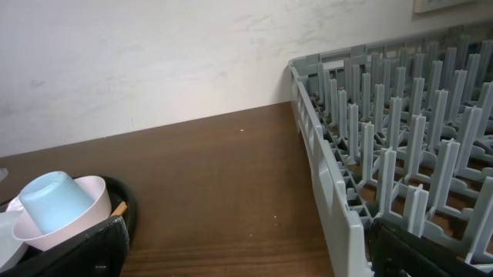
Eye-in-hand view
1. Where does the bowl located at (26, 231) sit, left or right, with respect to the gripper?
Left, no doubt.
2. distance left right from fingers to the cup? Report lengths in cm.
Roughly 24.8 centimeters to the left.
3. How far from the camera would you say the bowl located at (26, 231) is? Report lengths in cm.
32.7 centimeters or so.
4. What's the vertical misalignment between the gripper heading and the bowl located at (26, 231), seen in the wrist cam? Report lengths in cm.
Shift 17.8 centimeters down to line up.
